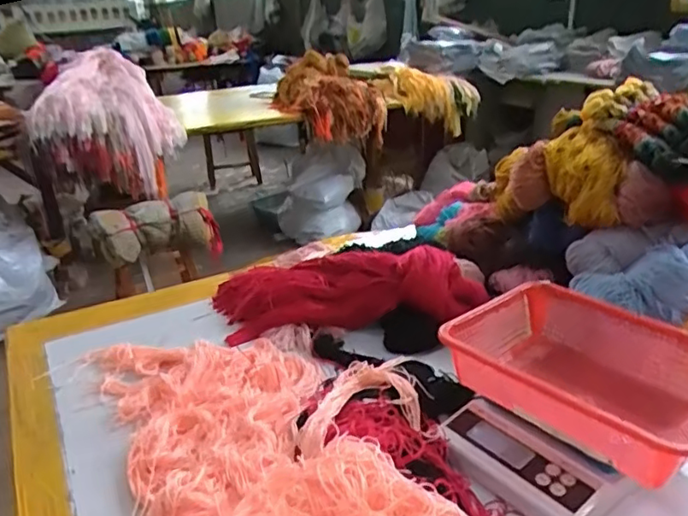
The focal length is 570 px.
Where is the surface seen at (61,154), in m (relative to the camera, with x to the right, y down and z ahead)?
(-1.044, -0.383, 2.076)

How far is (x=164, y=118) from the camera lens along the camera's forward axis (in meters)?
2.054

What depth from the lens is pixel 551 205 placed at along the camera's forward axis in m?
0.835

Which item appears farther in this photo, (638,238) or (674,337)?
(638,238)

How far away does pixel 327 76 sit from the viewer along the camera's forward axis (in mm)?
2479

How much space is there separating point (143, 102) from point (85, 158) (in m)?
0.300

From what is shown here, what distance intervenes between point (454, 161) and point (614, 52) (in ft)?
2.723

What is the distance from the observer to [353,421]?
0.539 metres

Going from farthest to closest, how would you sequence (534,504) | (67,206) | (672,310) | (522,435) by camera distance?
(67,206) → (672,310) → (522,435) → (534,504)

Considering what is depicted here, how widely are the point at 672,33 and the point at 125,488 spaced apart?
2.715 m

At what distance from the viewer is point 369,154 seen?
9.242 feet

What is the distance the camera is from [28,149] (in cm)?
208.9

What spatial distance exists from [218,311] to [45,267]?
1.873 m

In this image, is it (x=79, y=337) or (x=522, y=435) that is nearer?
(x=522, y=435)

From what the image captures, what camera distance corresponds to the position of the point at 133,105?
210.8 centimetres

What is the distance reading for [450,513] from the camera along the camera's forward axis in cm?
45.0

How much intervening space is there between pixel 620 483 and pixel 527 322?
21.9 centimetres

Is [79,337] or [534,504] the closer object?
[534,504]

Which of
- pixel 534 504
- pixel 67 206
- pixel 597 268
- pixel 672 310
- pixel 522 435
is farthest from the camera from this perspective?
pixel 67 206

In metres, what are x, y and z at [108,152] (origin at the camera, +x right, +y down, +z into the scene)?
(-0.836, -0.374, 1.999)

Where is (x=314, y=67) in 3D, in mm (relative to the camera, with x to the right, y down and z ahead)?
(-129, -814, 2453)

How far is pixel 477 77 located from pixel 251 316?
226.9 cm

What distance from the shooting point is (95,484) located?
562 mm
